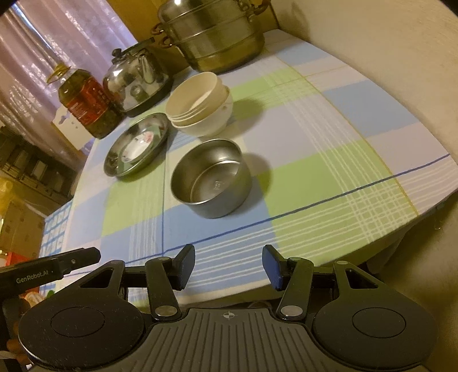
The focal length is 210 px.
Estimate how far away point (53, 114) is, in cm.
135.9
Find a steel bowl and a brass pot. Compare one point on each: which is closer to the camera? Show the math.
Steel bowl: at (212, 177), depth ≈ 34.4 cm
Brass pot: at (217, 35), depth ≈ 44.0 cm
Compare the depths: 34.4 < 44.0
Closer: steel bowl
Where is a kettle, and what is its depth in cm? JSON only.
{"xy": [136, 81], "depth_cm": 56.9}
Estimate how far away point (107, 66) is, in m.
1.27
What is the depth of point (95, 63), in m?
1.22
